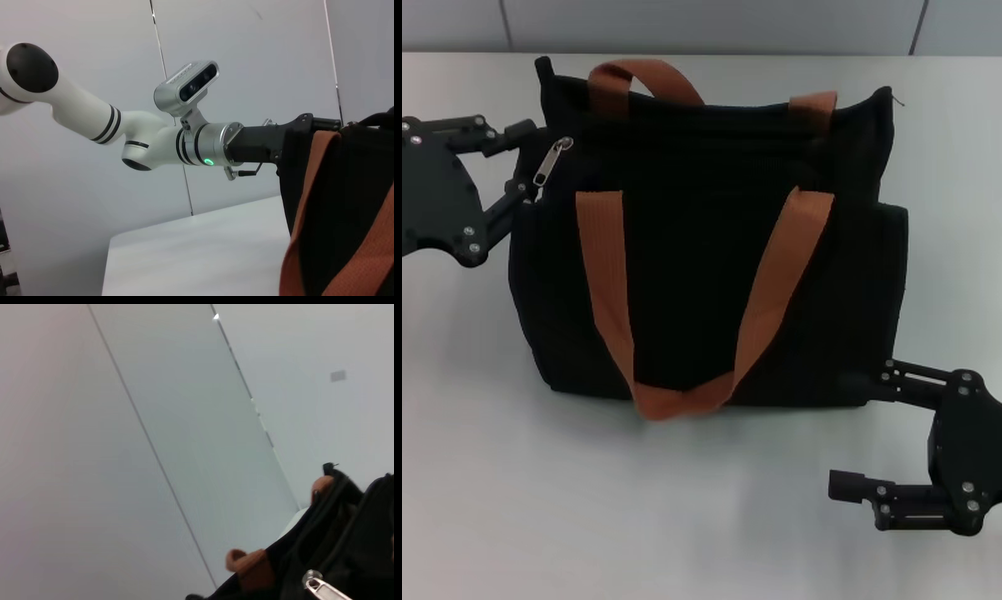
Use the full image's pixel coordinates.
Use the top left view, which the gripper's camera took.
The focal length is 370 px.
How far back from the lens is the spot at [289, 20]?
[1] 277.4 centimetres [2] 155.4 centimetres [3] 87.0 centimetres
3
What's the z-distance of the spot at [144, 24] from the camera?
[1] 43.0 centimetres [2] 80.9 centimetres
2
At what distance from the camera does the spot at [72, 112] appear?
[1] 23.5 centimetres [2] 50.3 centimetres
2
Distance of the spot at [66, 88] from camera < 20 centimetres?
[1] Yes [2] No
2
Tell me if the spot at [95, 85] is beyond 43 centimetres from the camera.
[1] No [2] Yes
2
